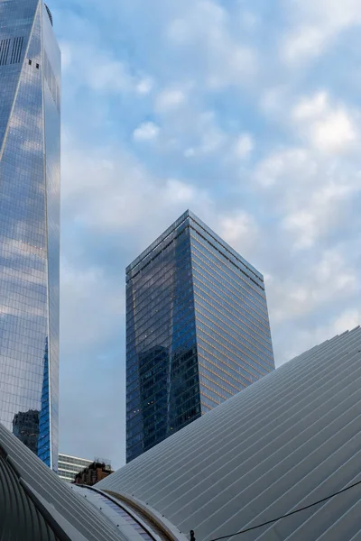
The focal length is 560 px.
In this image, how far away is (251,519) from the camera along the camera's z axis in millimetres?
21359

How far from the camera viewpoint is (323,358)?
38781mm

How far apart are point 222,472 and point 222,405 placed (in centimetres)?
1810

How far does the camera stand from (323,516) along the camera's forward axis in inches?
757

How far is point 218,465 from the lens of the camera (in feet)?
90.6

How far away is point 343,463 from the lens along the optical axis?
22.0 meters

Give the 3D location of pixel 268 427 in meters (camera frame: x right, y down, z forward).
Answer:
(4.63, 8.29, 29.41)

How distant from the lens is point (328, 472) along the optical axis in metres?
21.9

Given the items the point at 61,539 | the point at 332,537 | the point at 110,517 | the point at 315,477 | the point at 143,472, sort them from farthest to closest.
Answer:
the point at 143,472 → the point at 110,517 → the point at 315,477 → the point at 332,537 → the point at 61,539

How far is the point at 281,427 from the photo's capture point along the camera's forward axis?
28453mm

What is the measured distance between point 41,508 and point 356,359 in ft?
86.2

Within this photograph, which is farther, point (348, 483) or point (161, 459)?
point (161, 459)

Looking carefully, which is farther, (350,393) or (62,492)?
(350,393)

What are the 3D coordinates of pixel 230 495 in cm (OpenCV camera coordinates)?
(215, 968, 2402)

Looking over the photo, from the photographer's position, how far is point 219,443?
3088 centimetres

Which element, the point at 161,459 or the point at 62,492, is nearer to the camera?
the point at 62,492

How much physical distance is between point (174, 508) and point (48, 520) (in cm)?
1434

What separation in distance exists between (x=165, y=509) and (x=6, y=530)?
11913 millimetres

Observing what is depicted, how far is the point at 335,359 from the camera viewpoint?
3688 centimetres

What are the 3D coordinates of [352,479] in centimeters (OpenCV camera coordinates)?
(633, 769, 2056)

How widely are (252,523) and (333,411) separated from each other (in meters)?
8.36

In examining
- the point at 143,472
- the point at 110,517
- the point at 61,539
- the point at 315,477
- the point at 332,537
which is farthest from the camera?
the point at 143,472

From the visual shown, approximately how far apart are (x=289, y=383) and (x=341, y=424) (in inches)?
431
